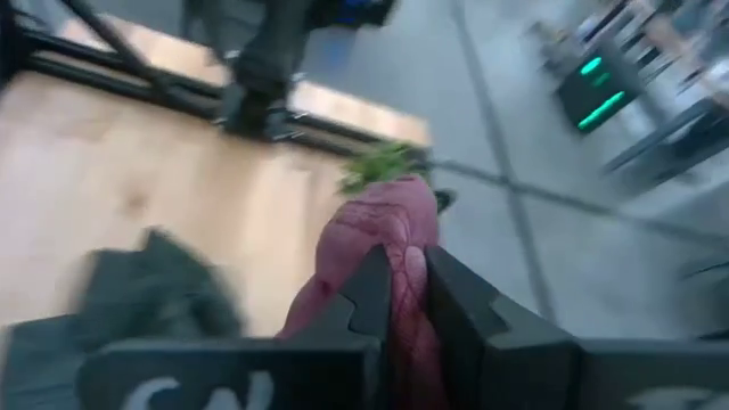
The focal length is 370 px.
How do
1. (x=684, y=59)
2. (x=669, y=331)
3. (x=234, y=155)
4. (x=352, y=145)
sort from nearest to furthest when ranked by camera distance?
1. (x=234, y=155)
2. (x=352, y=145)
3. (x=669, y=331)
4. (x=684, y=59)

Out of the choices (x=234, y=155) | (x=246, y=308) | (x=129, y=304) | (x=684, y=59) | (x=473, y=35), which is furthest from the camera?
(x=473, y=35)

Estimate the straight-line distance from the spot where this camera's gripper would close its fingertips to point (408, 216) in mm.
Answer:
16

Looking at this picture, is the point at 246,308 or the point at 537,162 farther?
the point at 537,162

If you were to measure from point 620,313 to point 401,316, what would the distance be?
2.68 metres

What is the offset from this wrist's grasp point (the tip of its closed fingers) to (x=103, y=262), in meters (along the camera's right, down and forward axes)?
(-0.247, 0.033, 0.222)

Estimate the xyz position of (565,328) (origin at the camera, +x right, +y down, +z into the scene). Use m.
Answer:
(1.062, 0.652, 1.951)

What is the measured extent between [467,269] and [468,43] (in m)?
3.60

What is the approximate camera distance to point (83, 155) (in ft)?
1.78

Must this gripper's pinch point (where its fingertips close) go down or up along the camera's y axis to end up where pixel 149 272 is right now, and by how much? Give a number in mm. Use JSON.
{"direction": "down", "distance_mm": 47}

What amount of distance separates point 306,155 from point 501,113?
2.51 m

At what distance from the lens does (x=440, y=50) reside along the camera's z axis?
298.7cm

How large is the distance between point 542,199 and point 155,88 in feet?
7.95

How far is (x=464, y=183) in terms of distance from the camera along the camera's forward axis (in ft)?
7.30

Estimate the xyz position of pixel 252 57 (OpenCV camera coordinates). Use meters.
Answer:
(-0.174, -0.228, 0.566)

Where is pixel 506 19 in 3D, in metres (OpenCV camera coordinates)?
(1.498, -1.978, 3.911)

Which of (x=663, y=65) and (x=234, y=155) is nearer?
(x=234, y=155)

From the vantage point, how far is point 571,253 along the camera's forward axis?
7.562 feet

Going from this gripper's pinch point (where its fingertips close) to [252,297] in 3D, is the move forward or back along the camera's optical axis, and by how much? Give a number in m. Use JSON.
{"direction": "forward", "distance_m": 0.425}

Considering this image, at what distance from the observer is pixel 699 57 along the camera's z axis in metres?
2.79

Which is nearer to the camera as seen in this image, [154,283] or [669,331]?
[154,283]

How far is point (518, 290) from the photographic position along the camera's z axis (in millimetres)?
1953

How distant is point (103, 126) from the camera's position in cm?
57.7

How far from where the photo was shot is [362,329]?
0.06 meters

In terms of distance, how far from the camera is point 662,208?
10.151 ft

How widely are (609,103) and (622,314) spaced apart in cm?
167.8

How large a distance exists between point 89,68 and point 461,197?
186.4 centimetres
